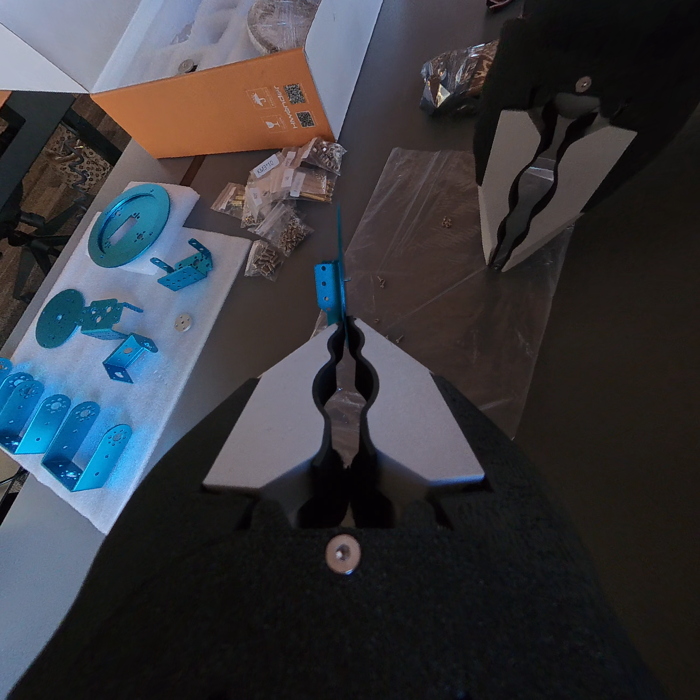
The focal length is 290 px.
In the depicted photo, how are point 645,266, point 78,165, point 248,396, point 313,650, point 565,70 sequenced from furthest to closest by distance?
1. point 78,165
2. point 645,266
3. point 565,70
4. point 248,396
5. point 313,650

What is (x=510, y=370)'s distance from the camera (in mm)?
213

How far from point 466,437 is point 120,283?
43.0 centimetres

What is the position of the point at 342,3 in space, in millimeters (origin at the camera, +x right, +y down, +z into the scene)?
(-7, -342, 290)

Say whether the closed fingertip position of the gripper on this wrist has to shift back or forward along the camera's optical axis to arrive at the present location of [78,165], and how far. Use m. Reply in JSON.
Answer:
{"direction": "forward", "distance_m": 1.143}

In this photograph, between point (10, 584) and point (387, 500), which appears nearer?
point (387, 500)

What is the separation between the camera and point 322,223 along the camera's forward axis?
0.988 ft

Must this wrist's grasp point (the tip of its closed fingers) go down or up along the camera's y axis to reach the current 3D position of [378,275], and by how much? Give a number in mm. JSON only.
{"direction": "up", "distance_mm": 53}

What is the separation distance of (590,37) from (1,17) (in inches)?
28.87

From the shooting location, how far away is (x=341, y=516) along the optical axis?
0.717ft

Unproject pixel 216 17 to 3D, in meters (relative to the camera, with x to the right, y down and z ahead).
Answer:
(-0.157, -0.391, 0.345)

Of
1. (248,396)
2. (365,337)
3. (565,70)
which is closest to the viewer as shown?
(248,396)

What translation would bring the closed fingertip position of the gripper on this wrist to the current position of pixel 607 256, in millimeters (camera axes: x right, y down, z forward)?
(189, -54, 63)

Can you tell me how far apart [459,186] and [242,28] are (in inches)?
11.73

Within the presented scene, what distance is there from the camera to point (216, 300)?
0.307 metres

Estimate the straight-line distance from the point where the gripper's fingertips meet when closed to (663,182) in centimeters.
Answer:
26.7

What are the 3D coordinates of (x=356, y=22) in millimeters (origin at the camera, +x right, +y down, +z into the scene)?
(7, -355, 318)

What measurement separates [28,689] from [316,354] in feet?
0.282

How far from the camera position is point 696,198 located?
209mm

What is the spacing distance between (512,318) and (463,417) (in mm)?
174

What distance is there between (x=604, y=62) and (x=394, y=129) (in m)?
0.217

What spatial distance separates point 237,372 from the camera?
0.279 metres

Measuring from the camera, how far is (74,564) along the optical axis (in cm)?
27.1

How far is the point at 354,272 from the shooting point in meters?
0.273

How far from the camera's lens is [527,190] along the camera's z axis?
0.811ft

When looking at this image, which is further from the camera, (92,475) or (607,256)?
(92,475)
